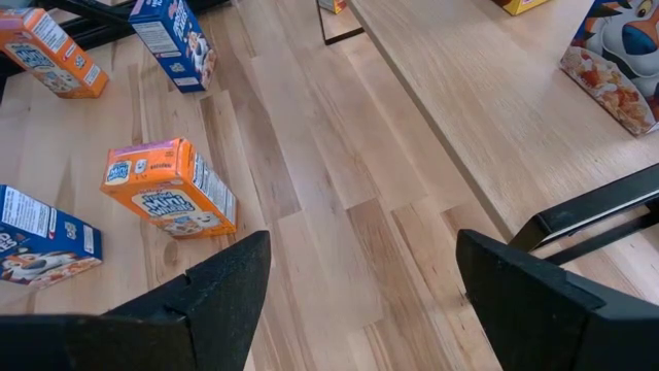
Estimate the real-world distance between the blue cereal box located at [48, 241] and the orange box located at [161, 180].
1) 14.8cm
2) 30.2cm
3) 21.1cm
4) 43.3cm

1) 14.8cm

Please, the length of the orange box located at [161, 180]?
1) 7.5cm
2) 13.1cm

2) 13.1cm

